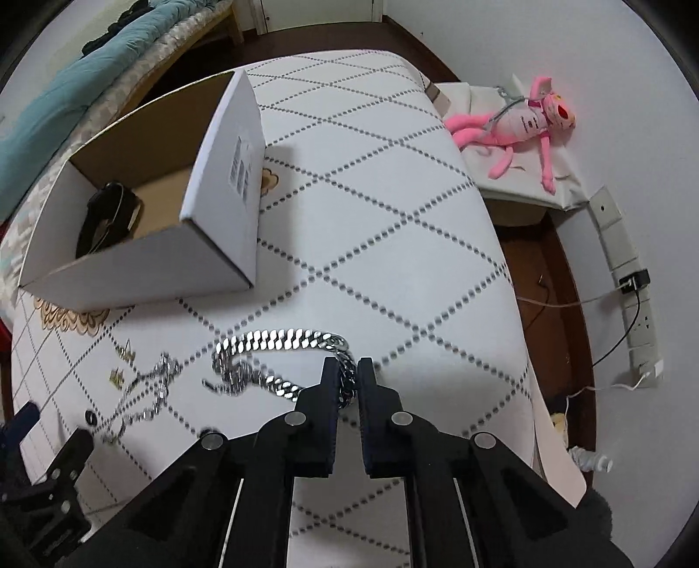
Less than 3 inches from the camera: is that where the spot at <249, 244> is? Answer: No.
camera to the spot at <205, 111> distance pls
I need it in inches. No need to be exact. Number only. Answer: 5
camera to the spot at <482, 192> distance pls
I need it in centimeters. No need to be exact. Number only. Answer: 46
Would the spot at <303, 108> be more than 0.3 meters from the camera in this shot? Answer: No.
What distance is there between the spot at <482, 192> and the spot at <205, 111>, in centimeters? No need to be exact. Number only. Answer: 50
